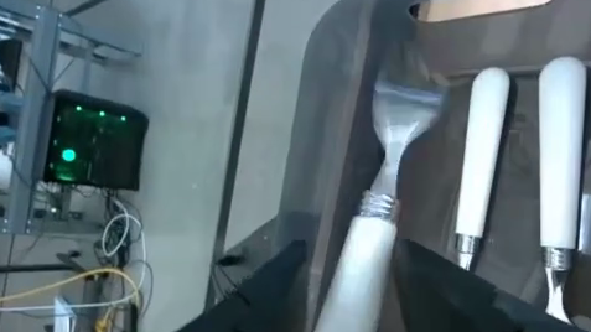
- How much does the white handle at pixel x=563, y=77 measure along its longest side? Tell me briefly.
- About 0.082 meters, I think.
- Compute the depth of the white handle at pixel x=563, y=77 in camera coordinates. Tell me briefly.
- Looks like 0.172 meters.
